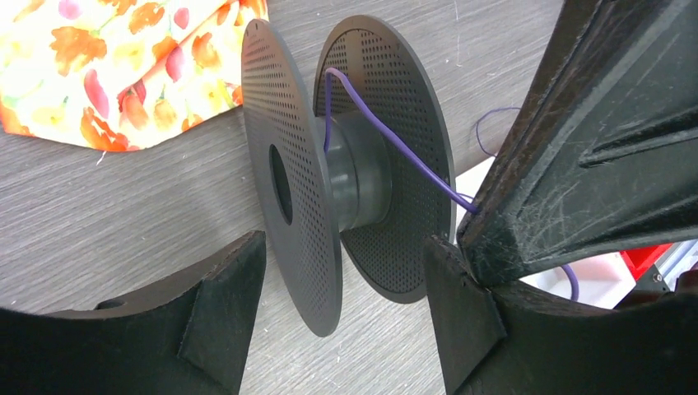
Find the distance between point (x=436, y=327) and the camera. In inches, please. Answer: 4.9in
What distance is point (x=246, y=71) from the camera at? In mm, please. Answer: 245mm
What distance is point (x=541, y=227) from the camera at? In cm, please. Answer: 8.2cm
